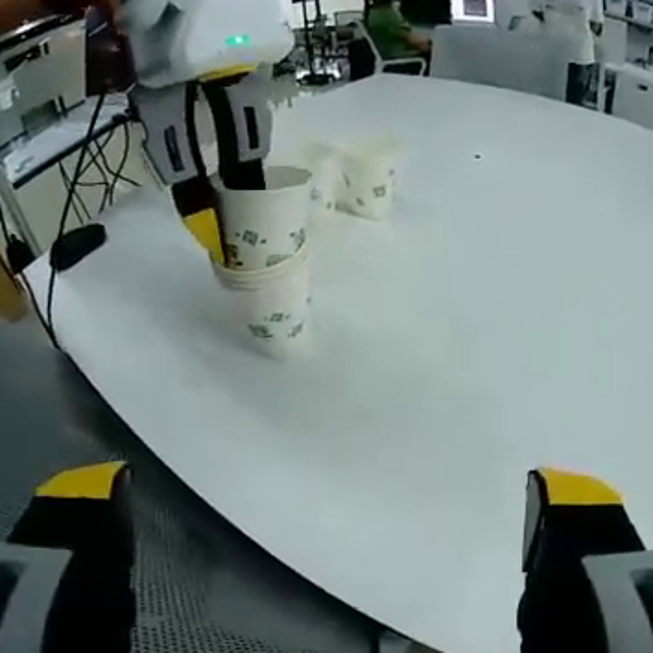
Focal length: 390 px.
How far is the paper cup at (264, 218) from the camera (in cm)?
25.4
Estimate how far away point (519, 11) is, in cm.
224.4
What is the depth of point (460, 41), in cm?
97.5
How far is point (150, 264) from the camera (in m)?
0.447
